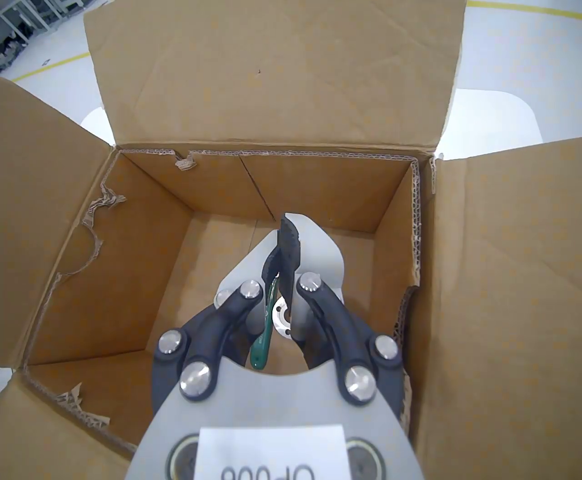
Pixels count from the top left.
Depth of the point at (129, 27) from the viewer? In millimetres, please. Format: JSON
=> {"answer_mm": 172}
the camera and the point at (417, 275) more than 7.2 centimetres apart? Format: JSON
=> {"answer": true}
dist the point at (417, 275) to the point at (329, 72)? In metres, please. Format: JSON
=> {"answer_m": 0.149}
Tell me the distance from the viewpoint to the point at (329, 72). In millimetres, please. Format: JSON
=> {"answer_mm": 147}
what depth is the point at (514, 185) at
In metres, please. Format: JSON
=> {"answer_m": 0.108}
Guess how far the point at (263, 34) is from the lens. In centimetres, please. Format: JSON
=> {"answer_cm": 14.8}
